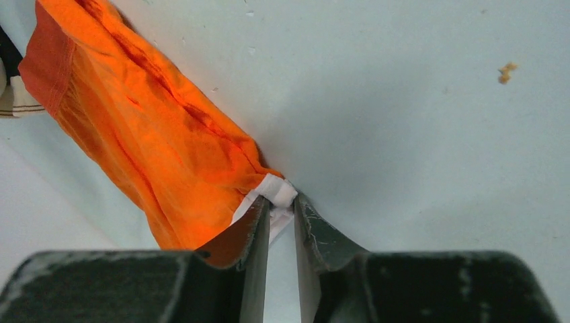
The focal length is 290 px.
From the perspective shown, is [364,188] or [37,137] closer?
[364,188]

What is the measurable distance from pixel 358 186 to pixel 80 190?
1.512 feet

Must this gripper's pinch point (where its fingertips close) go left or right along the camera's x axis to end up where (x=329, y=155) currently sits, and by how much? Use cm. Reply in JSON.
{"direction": "right", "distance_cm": 2.0}

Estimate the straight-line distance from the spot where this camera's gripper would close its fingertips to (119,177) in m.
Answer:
0.14

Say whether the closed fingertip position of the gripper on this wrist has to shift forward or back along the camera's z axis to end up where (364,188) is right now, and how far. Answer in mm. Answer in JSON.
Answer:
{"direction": "back", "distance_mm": 25}

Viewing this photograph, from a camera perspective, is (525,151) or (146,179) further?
(146,179)

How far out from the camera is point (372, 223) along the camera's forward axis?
0.13 m

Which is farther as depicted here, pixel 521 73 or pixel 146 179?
pixel 146 179

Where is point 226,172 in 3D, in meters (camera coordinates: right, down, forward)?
(-0.030, 0.005, 0.145)

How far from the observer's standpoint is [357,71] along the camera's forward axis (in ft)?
0.32

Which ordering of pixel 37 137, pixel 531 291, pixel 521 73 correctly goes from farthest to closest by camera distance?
pixel 37 137 > pixel 521 73 > pixel 531 291

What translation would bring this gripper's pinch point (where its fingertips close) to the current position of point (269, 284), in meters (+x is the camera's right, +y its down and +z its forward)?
(-0.013, 0.082, 0.089)

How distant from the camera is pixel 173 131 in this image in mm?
140

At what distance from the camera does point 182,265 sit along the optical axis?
0.03 meters

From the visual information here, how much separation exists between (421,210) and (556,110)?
54mm

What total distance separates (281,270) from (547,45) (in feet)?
0.62

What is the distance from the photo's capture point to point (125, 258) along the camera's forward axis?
0.03 metres

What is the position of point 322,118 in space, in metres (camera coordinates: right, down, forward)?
(0.014, -0.017, 0.115)

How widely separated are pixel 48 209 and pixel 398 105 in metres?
0.67

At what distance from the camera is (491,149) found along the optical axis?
8.7 centimetres

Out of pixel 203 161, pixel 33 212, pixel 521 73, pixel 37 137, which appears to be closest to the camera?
pixel 521 73

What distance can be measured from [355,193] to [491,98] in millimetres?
64

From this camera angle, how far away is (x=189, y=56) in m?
0.14

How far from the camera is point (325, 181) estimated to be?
5.29 inches

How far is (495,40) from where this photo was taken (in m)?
0.07

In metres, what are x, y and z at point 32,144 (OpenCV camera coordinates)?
(-0.383, -0.026, 0.431)

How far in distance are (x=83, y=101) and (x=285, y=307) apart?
8.65 inches
